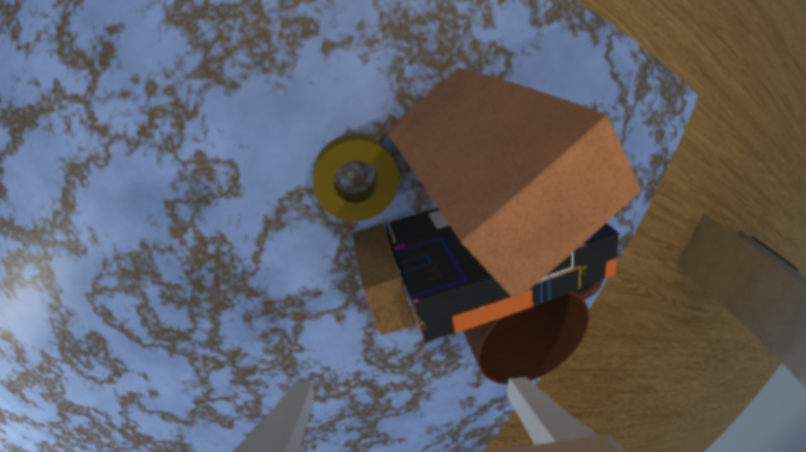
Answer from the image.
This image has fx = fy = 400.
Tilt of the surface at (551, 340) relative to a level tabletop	88 deg
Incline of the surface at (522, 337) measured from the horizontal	86 deg
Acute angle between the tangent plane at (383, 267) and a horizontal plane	90 deg
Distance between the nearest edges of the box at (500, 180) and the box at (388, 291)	5.3 cm
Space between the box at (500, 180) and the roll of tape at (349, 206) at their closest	0.8 cm
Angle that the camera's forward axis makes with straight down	29 deg
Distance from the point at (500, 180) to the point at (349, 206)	15.7 cm
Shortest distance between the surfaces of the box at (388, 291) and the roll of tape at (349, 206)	1.6 cm
